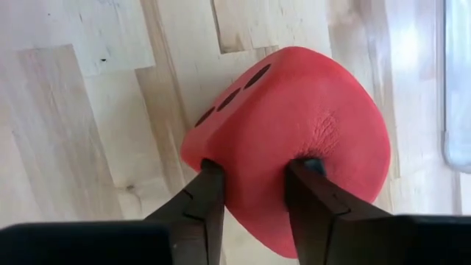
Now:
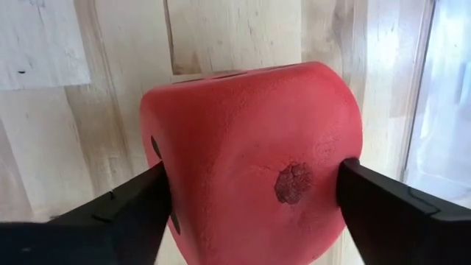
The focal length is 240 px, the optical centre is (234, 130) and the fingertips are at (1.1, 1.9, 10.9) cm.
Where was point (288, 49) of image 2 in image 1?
[316, 24]
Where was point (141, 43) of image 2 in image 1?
[193, 29]
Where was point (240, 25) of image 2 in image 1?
[272, 7]
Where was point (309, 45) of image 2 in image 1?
[334, 18]
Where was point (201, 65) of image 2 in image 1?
[243, 43]
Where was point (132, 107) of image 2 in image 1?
[189, 84]
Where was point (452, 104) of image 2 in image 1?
out of view
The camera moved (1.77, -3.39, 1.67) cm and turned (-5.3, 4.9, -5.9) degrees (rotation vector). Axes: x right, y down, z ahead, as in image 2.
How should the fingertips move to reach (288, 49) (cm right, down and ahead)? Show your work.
Same point in image 1: (316, 24)
Lens distortion: small
Corrected for the turn = (316, 24) rotated by (5.3, -4.9, 5.9) degrees = (308, 8)
Disparity in y = 8 - 49 = -41 px
Pixels from centre = 8 - 130 = -122 px
Depth = (focal length × move down - pixels from centre × move ahead) / disparity = (240 × (-3.39) - (-122) × 1.67) / (-41) = (-813.6 - (-203.74)) / (-41) = -609.86 / (-41) = 14.9 cm
Right of the camera = (x - centre x) × depth / focal length = (288 - 234) × 14.9 / 240 = 3.4 cm
Down from the camera = (y - centre y) × depth / focal length = (49 - 130) × 14.9 / 240 = -5.0 cm
From the fingertips = (right, down, depth) - fingertips = (3.4, -5.0, 14.9) - (1.1, 1.9, 10.9) = (2.3, -6.9, 4.0) cm
Between the fingers? no
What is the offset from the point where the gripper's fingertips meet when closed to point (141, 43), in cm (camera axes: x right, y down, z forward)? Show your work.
Same point in image 1: (193, 29)
Lens distortion: small
Corrected for the turn = (193, 29) rotated by (5.3, -4.9, 5.9) degrees = (182, -5)
Disparity in y = -5 - 43 = -48 px
Pixels from centre = -5 - 130 = -135 px
Depth = (focal length × move down - pixels from centre × move ahead) / disparity = (240 × (-3.39) - (-135) × 1.67) / (-48) = (-813.6 - (-225.45)) / (-48) = -588.15 / (-48) = 12.3 cm
Right of the camera = (x - centre x) × depth / focal length = (141 - 234) × 12.3 / 240 = -4.8 cm
Down from the camera = (y - centre y) × depth / focal length = (43 - 130) × 12.3 / 240 = -4.5 cm
From the fingertips = (right, down, depth) - fingertips = (-4.8, -4.5, 12.3) - (1.1, 1.9, 10.9) = (-5.9, -6.4, 1.4) cm
Between the fingers? no
